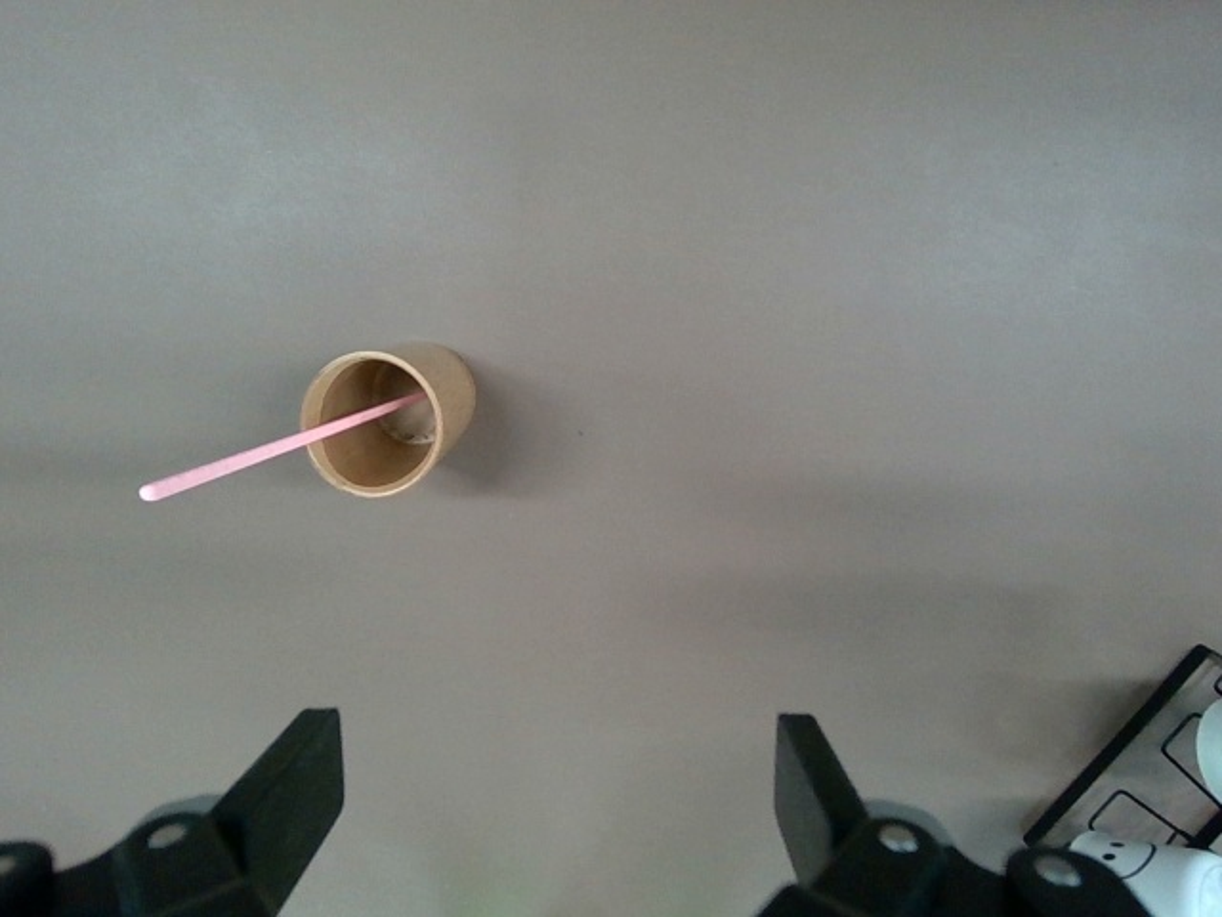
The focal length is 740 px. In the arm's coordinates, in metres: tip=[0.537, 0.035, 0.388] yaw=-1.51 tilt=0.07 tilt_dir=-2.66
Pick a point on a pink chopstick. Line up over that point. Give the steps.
Pink chopstick: pixel (180, 482)
Where the gripper would land: (579, 446)
Error right in the picture ≈ -0.174 m
Error up in the picture ≈ 0.024 m, ignoring height (the point only appears below the landing spot because of the viewpoint)
Picture right, in the arm's axes = (cos(yaw), sin(yaw)) = (cos(-1.51), sin(-1.51)) = (0.061, -0.998)
Picture up, in the arm's axes = (-sin(yaw), cos(yaw)) = (0.998, 0.061)
Move = error right * picture right + error up * picture up = -0.174 * (0.061, -0.998) + 0.024 * (0.998, 0.061) = (0.013, 0.175) m
Goal = tip + move = (0.537, 0.035) + (0.013, 0.175) = (0.550, 0.210) m
Length of the move = sqrt(0.013^2 + 0.175^2) = 0.175 m
Already lined up (within 0.02 m)? 0.175 >= 0.02, so no
